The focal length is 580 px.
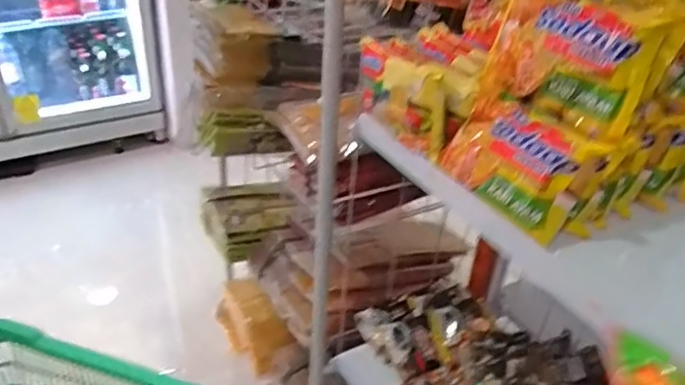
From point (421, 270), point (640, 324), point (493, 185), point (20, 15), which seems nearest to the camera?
point (493, 185)

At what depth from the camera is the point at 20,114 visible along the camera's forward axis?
6.255 ft

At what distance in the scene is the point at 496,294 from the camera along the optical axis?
3.273 feet

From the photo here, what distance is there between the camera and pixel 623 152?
471mm

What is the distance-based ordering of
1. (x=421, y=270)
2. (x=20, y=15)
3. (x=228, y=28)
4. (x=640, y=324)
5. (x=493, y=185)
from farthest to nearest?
(x=20, y=15) > (x=421, y=270) > (x=228, y=28) > (x=640, y=324) > (x=493, y=185)

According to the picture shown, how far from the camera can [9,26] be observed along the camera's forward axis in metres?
2.02

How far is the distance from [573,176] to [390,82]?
0.661 ft

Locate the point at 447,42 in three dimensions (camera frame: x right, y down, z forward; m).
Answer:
(0.114, -0.162, 0.625)

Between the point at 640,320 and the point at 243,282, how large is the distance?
0.83 m

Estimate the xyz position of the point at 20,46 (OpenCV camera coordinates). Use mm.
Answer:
(-1149, -520, 2074)

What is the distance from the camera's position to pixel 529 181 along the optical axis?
47.9cm

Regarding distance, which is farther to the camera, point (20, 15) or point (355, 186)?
point (20, 15)

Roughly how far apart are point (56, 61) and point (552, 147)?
2174mm

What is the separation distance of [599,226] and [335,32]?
1.138 ft

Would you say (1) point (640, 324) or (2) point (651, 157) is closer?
(2) point (651, 157)

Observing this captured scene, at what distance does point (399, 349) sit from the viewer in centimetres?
84.7

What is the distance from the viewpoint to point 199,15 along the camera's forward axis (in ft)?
3.19

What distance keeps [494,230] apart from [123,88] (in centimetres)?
168.6

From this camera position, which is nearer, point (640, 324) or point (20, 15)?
point (640, 324)

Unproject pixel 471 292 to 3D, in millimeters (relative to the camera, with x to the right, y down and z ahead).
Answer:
(222, 173, 994)

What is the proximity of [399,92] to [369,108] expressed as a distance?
0.222 ft

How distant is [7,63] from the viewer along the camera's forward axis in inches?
77.97

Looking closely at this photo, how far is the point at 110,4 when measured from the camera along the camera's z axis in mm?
2129
